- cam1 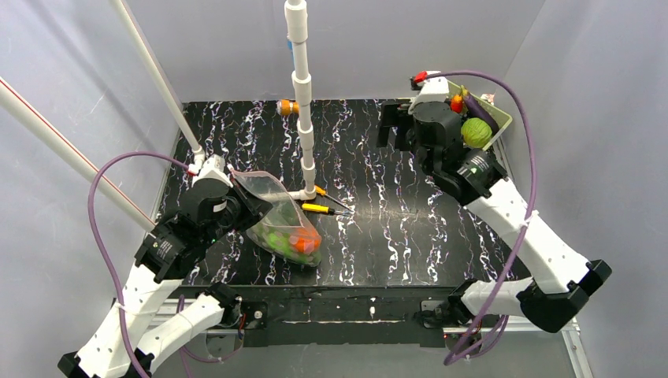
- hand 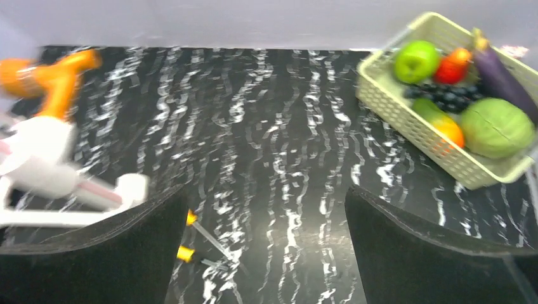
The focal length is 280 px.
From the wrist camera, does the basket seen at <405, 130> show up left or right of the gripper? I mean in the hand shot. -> right
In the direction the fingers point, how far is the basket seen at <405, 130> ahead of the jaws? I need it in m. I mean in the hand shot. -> 0.276
